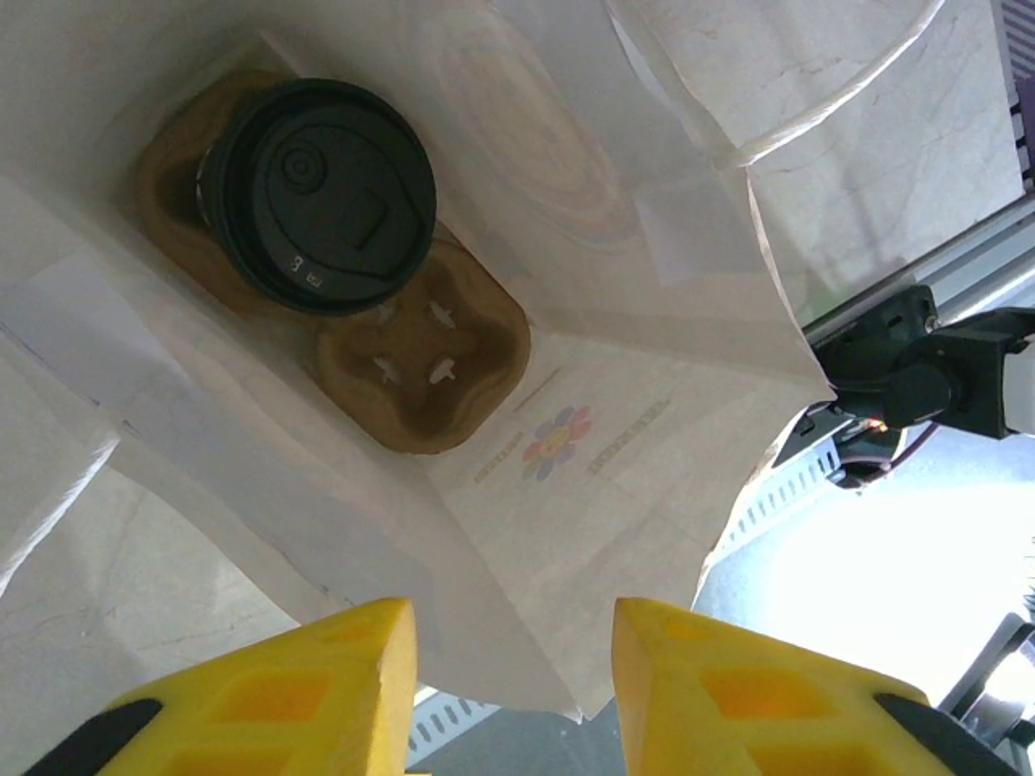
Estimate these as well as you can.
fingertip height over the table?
317 mm
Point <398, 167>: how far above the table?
142 mm
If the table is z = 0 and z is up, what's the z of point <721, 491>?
250 mm
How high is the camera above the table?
398 mm
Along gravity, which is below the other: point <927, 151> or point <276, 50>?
point <927, 151>
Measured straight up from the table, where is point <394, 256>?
137 mm
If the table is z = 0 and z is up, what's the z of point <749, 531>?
0 mm
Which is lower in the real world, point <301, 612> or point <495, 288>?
point <495, 288>
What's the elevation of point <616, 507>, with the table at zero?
214 mm
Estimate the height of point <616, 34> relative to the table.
254 mm
